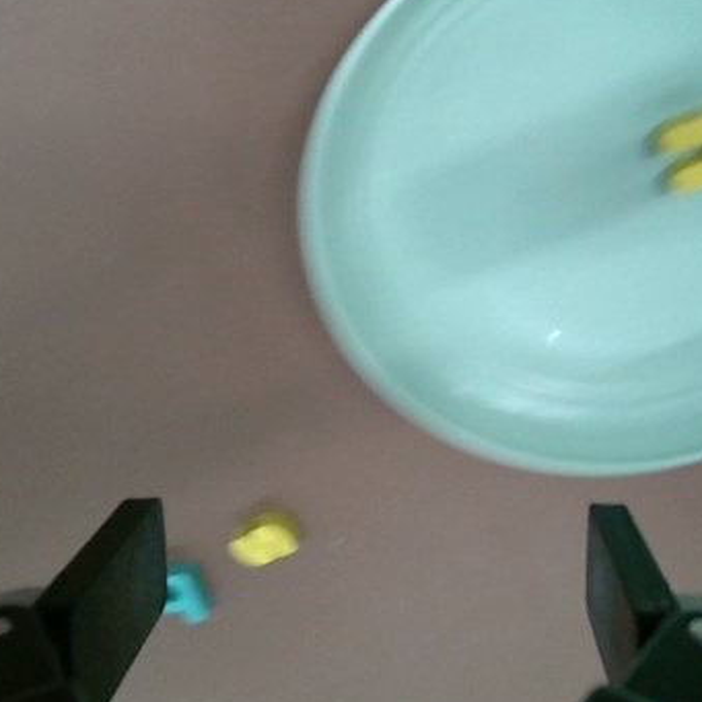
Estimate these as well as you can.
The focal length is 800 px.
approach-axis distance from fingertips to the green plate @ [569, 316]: 12.2 centimetres.
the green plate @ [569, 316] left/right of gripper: Right.
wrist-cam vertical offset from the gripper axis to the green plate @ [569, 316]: 1.8 centimetres up.
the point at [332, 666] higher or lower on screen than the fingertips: Lower.
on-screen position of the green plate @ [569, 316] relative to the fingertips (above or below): Above.
